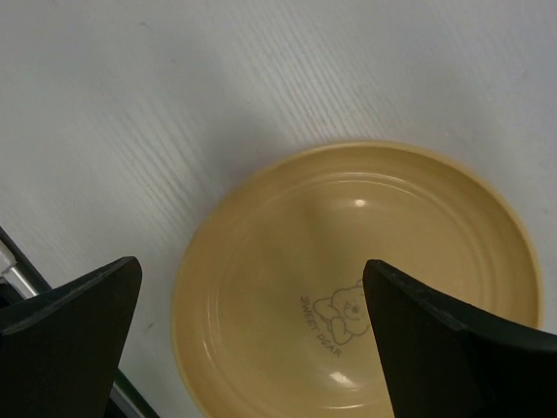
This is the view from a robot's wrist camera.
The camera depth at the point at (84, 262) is 214 mm.
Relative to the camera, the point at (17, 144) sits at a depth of 201 mm.
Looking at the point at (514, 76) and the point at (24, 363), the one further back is the point at (514, 76).
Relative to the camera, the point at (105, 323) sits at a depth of 115 mm.
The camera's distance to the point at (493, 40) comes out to 200 mm.
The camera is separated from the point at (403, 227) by 212 mm.
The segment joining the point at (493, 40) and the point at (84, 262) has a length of 252 mm.
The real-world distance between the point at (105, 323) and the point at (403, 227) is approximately 159 mm.
